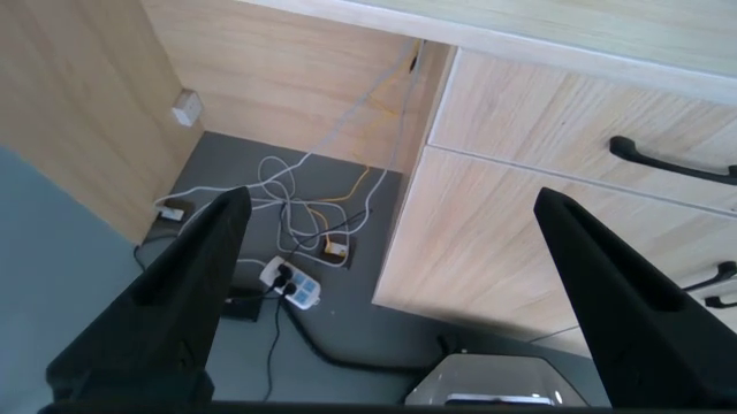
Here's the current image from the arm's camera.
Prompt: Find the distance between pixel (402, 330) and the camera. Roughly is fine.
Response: 102 centimeters.

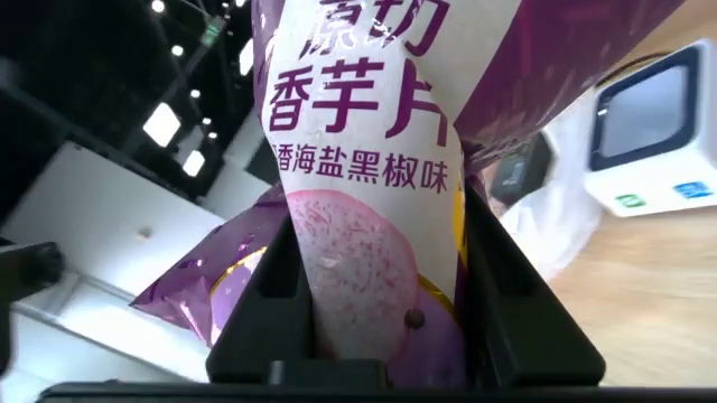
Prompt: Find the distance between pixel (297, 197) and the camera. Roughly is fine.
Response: 8 centimeters.

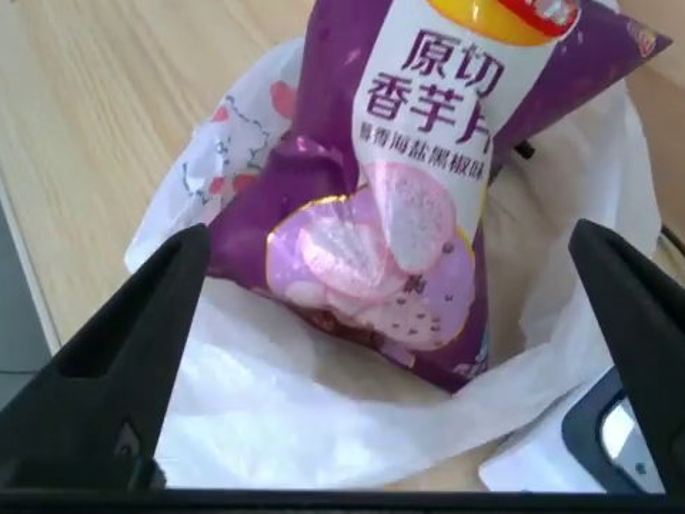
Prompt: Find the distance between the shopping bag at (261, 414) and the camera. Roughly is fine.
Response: 16 centimeters.

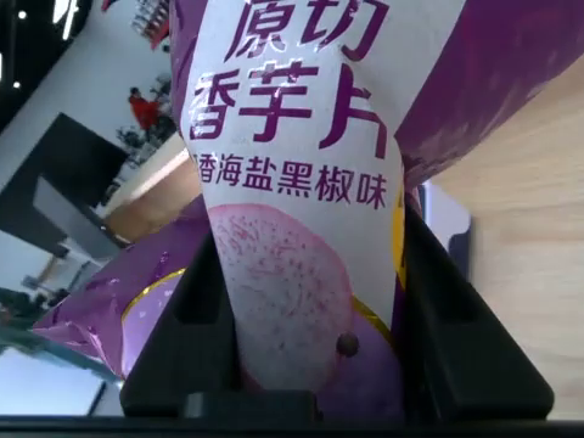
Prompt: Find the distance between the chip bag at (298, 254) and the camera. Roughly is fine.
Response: 8 centimeters.

